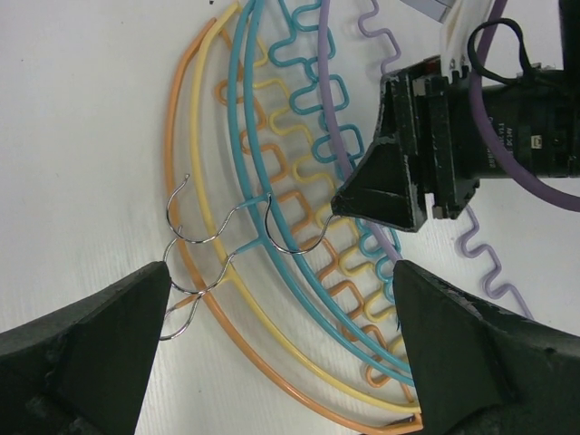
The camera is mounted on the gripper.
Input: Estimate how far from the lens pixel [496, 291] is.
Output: roughly 39.4 centimeters
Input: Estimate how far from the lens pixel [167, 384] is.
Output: roughly 31.4 centimeters
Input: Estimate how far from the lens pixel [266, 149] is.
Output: roughly 35.0 centimeters
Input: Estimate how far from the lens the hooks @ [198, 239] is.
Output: roughly 32.8 centimeters
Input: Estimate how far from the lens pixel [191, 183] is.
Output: roughly 33.2 centimeters
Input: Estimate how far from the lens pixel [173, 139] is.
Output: roughly 33.1 centimeters
